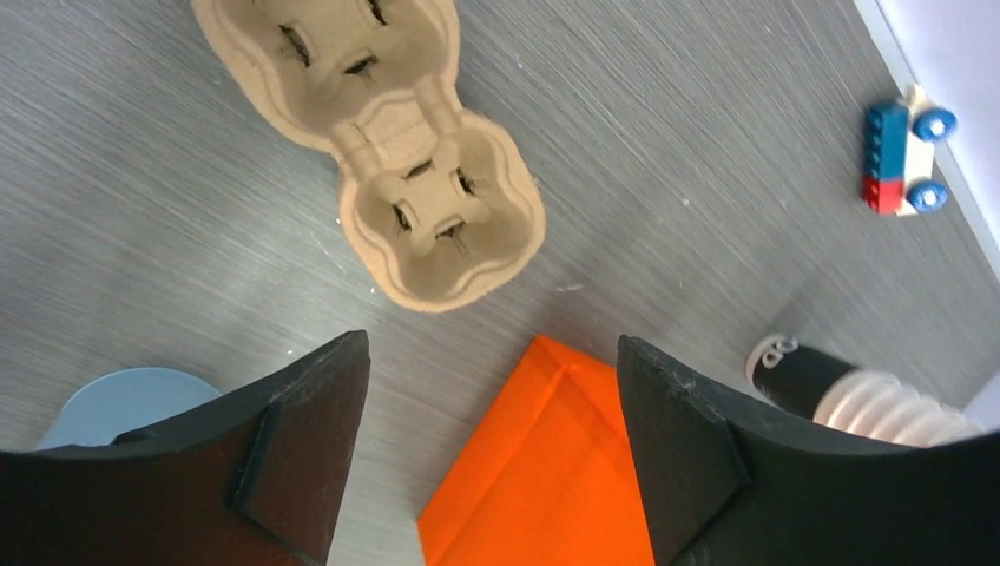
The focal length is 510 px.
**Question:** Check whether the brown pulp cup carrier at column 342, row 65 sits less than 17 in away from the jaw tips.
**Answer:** yes

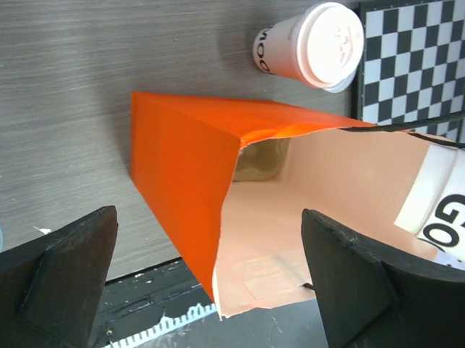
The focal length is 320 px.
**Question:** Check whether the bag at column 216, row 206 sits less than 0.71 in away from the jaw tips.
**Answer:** no

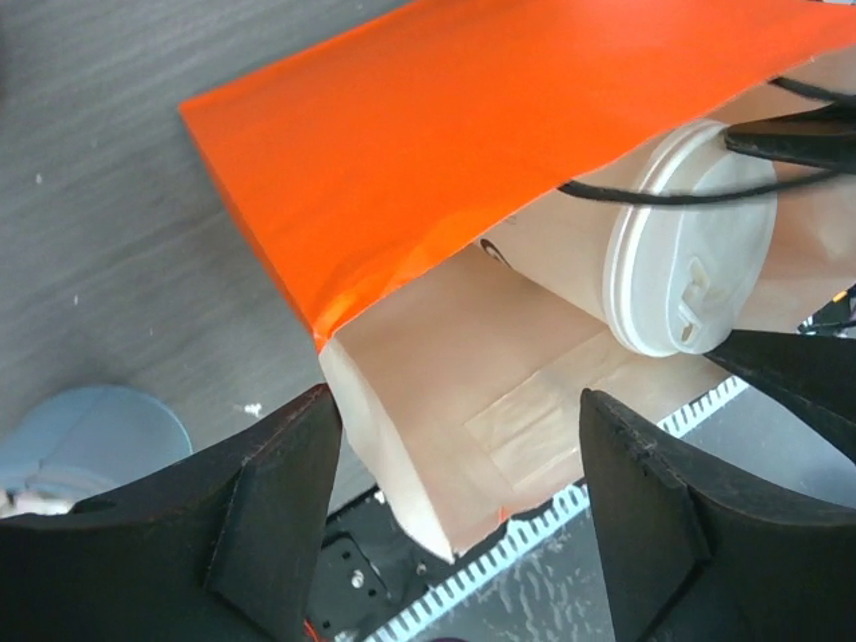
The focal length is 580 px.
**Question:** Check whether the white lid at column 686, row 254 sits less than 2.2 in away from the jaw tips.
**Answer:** no

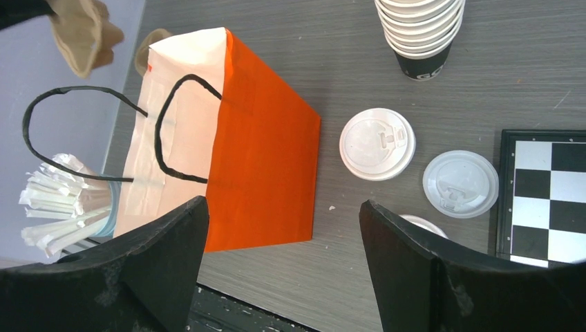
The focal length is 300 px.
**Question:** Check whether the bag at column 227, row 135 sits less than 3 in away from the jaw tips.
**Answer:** no

